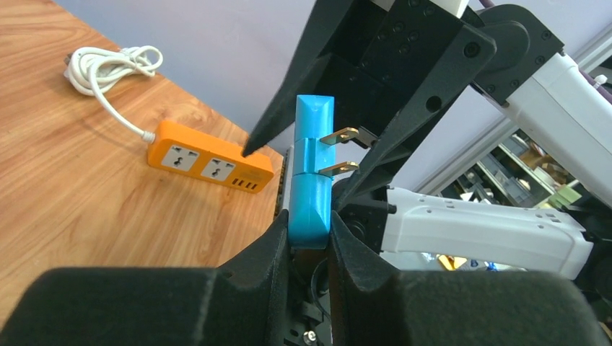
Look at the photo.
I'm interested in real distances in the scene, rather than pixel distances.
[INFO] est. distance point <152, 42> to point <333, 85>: 47.5 centimeters
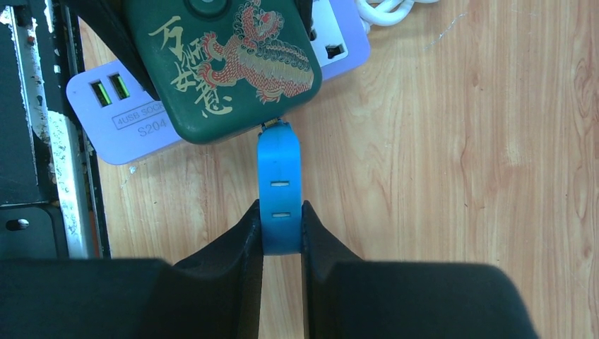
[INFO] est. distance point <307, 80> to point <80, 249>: 17.6 centimeters
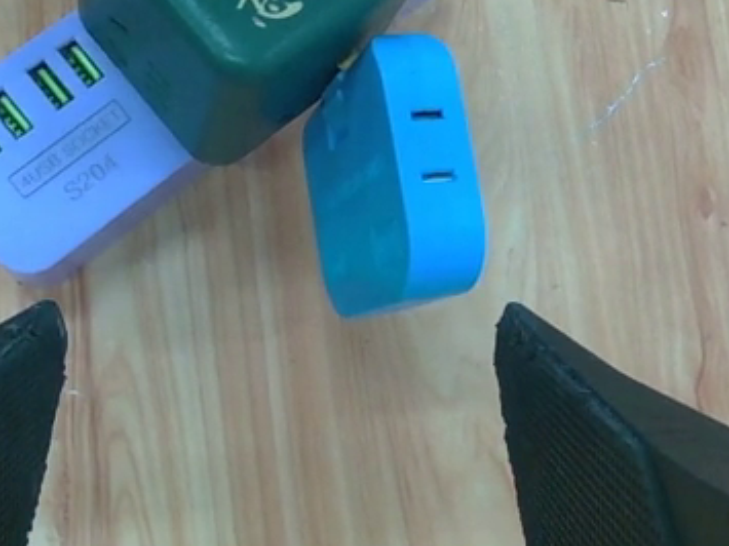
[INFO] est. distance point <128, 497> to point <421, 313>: 9.6 centimeters
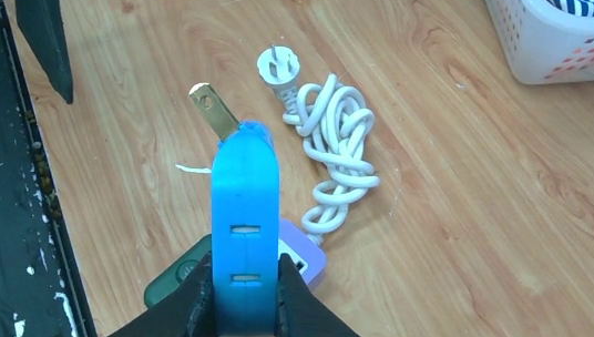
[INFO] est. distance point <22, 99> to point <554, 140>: 46.5 centimeters
